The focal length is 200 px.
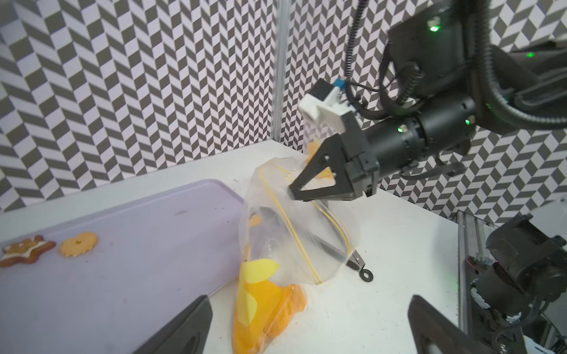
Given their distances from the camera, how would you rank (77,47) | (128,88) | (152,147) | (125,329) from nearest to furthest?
(125,329)
(77,47)
(128,88)
(152,147)

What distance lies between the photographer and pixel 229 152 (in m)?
0.658

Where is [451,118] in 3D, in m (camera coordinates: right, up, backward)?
(0.140, 0.060, -0.182)

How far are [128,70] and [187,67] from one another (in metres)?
0.130

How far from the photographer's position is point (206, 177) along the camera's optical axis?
522 millimetres

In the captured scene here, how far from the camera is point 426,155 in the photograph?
0.662 feet

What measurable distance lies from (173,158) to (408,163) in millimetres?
605

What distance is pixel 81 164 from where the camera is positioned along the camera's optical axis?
1.399ft

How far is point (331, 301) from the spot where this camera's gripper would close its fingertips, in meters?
0.246

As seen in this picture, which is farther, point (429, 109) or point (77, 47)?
point (77, 47)

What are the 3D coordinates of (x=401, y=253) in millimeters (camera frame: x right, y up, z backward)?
(218, -130, -420)

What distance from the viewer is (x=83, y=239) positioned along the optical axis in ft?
1.036

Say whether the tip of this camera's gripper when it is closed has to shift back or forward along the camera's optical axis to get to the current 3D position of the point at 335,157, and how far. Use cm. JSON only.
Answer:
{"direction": "forward", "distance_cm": 11.5}

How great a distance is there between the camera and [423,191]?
2.049 feet

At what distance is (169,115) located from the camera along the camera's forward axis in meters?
0.527

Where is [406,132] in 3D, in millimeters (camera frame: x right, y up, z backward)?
(104, 50, -191)

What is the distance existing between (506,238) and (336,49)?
618 millimetres

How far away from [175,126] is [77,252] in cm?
35.6

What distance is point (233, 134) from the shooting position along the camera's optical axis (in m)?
0.715

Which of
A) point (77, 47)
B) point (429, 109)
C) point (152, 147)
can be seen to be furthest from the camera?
point (152, 147)

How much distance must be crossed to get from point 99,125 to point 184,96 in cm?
19.6

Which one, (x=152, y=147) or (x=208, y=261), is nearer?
(x=208, y=261)

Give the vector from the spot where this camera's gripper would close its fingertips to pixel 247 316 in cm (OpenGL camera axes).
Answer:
(-5.7, -8.3, -12.3)

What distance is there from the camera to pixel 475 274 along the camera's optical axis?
0.387 metres

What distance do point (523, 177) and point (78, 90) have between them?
3.251 ft

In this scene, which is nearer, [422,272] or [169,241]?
[169,241]

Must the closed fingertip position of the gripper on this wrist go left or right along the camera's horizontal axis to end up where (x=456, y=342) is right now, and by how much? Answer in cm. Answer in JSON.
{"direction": "right", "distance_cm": 5.2}
